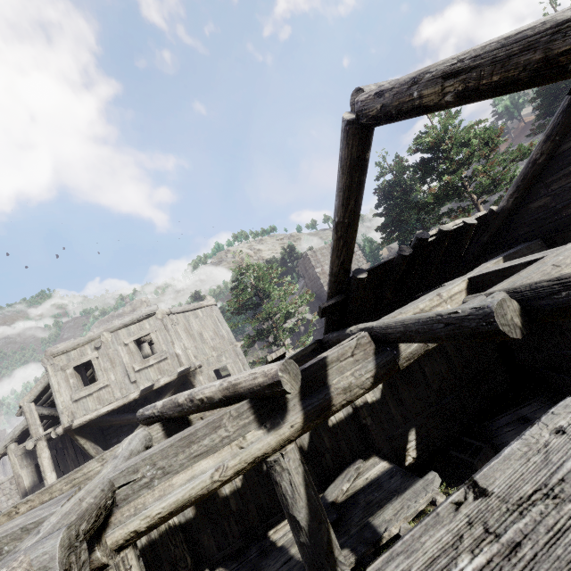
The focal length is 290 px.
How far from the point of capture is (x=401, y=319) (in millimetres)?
4305

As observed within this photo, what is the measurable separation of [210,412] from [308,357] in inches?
100

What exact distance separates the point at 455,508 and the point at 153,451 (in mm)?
4049

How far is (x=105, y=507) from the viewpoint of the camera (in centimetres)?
322

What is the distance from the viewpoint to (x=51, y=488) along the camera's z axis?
5.27 metres

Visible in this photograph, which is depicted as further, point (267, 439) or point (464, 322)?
point (267, 439)

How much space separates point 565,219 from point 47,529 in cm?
932

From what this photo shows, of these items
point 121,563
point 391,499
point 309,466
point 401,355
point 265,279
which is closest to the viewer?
point 121,563

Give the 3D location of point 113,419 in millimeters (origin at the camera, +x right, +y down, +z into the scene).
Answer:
(-6988, 5464, 11617)

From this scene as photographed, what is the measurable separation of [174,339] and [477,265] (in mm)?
11344

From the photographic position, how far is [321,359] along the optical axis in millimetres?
4547

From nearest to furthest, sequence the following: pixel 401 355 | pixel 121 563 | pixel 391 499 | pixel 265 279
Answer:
pixel 121 563 < pixel 401 355 < pixel 391 499 < pixel 265 279

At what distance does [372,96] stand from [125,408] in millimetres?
15104

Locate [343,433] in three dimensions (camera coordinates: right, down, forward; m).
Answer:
(1.40, 3.58, 6.92)

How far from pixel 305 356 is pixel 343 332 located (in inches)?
52.3

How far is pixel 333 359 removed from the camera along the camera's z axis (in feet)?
15.1

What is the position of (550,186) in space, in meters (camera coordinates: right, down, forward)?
(5.60, -2.09, 6.04)

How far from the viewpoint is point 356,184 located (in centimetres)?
440

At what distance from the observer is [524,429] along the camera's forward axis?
21.2ft

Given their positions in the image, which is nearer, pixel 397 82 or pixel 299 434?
pixel 397 82

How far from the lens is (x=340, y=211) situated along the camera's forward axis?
15.6 ft

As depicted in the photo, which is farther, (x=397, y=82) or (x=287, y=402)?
(x=287, y=402)

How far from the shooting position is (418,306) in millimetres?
5156
